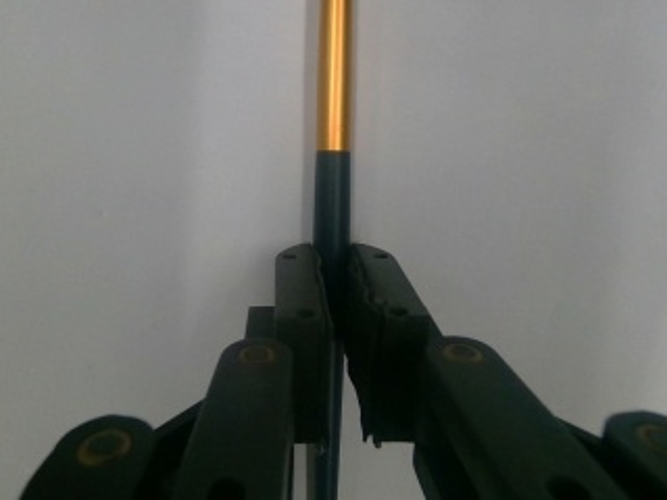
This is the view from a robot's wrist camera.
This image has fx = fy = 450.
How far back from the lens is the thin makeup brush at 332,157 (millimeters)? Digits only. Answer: 102
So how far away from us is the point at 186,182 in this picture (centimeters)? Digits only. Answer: 10.4
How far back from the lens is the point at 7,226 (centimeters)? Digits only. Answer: 10.2
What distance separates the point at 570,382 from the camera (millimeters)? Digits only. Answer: 119
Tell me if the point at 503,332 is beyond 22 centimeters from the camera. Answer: No.
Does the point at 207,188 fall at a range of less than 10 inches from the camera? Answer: Yes.
